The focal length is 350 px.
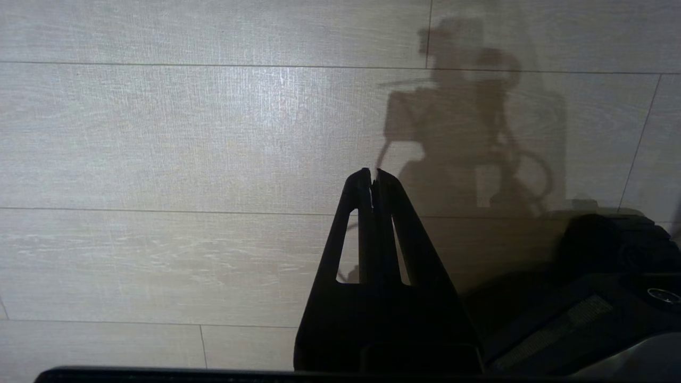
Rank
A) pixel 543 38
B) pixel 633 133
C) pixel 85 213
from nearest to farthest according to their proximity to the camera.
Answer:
pixel 543 38
pixel 633 133
pixel 85 213

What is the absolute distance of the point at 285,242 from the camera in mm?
505

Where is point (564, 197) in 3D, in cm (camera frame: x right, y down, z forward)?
(30.8, 0.3, 47.5)

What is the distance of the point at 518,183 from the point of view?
1.541 feet

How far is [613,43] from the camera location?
0.409m

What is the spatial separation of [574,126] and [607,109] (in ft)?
0.138

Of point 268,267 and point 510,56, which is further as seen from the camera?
point 268,267

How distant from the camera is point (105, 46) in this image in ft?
1.379

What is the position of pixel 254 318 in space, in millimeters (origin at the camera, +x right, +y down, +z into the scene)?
(-140, 199, 552)

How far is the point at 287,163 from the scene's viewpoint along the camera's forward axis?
46.6 cm

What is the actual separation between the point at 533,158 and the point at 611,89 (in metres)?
0.119

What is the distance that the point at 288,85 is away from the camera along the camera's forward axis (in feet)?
1.419

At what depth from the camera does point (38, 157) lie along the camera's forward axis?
18.48 inches

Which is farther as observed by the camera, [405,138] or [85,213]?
[85,213]

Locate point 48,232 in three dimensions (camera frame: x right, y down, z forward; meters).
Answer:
(-0.436, 0.057, 0.508)

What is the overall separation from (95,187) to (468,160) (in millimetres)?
517

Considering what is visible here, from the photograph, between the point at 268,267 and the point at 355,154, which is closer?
the point at 355,154

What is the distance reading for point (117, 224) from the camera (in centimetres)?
50.1

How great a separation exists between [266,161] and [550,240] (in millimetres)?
418

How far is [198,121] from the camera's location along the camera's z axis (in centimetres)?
44.9

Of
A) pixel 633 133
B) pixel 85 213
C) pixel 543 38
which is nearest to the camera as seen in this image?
pixel 543 38

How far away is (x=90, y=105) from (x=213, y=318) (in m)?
0.355

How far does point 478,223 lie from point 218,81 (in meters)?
0.397
